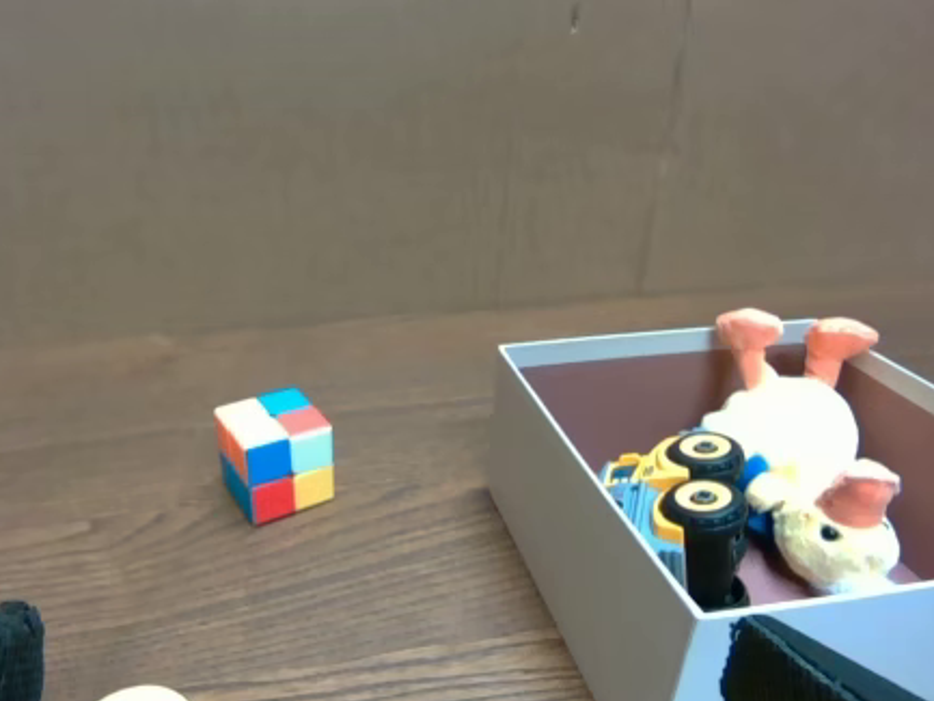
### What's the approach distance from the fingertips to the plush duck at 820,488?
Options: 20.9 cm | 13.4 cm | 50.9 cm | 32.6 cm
20.9 cm

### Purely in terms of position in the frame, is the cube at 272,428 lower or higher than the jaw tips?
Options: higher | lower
higher

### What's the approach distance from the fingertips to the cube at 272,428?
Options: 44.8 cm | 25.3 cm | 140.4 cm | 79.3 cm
25.3 cm

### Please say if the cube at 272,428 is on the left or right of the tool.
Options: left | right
left

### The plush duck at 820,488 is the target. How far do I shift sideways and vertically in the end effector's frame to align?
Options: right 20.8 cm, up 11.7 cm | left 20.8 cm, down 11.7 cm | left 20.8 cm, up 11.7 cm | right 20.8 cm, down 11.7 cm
right 20.8 cm, down 11.7 cm

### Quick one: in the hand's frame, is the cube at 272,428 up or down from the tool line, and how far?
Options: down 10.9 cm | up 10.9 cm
down 10.9 cm

